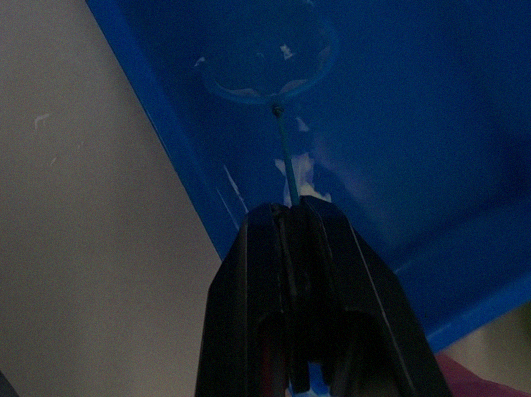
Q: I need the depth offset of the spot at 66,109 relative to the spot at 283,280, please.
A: Approximately 0.109 meters.
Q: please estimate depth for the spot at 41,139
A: The spot at 41,139 sits about 0.170 meters away.
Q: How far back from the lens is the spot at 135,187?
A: Close to 0.172 meters.
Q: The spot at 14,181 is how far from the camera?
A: It's roughly 0.169 meters from the lens.
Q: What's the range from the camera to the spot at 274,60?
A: The spot at 274,60 sits about 0.154 meters away.
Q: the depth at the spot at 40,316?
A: Its depth is about 0.168 meters.
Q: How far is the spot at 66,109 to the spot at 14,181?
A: That's roughly 0.046 meters.
